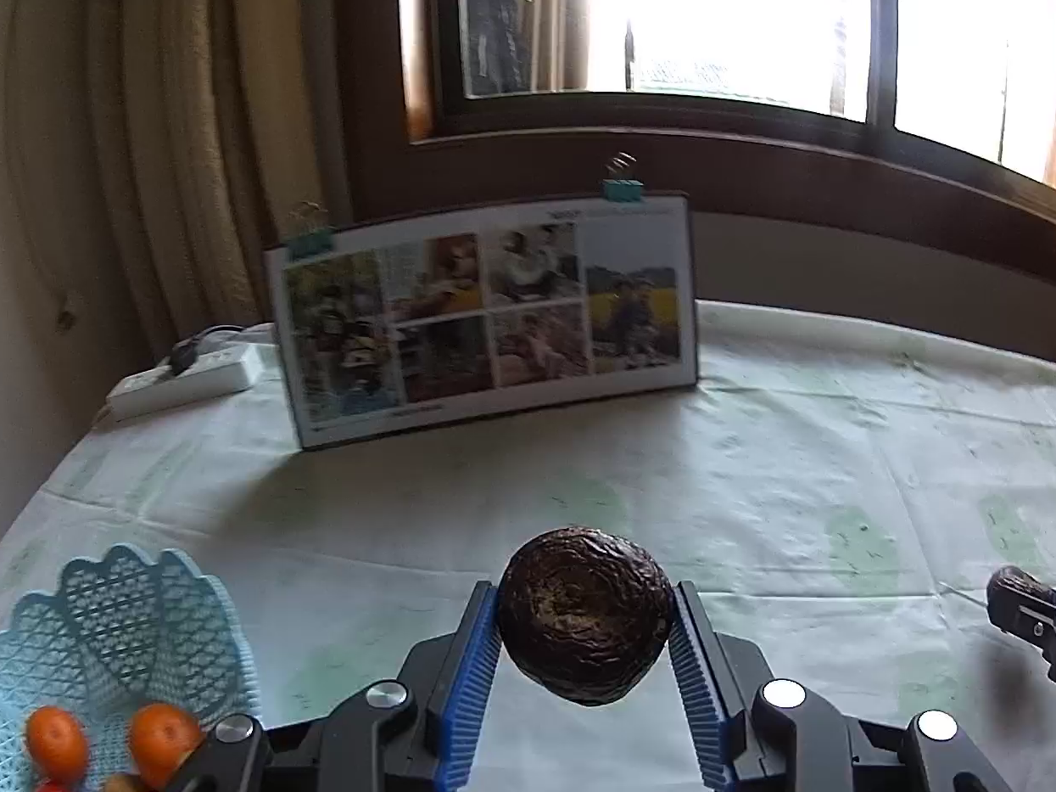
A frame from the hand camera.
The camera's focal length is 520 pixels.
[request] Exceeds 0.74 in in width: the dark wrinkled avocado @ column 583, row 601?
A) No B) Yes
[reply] B) Yes
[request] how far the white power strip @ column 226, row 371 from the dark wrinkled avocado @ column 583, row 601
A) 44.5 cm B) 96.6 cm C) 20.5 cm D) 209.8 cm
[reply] A) 44.5 cm
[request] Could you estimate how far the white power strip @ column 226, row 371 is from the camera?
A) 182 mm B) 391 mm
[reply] B) 391 mm
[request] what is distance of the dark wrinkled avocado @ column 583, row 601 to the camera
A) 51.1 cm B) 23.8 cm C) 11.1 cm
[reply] C) 11.1 cm
